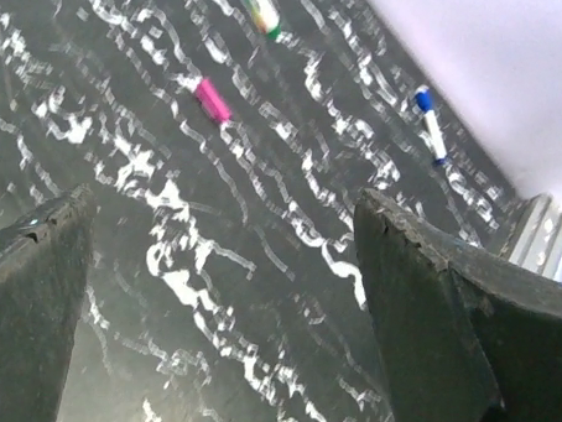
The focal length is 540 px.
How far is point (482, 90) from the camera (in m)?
0.764
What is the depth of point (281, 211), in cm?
46.6
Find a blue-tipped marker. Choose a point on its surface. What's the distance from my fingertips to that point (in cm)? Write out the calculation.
Where the fingertips would meet: at (223, 197), depth: about 14.9 cm
Blue-tipped marker: at (421, 98), depth: about 69.3 cm
Ahead = object depth - fingertip depth = 69.3 - 14.9 = 54.4 cm
Right of the fingertips: about 24.8 cm
Down from the fingertips: about -6.4 cm
Total distance = sqrt(ahead^2 + right^2 + down^2) = sqrt(54.4^2 + 24.8^2 + (-6.4)^2) = 60.1 cm
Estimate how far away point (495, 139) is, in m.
0.770
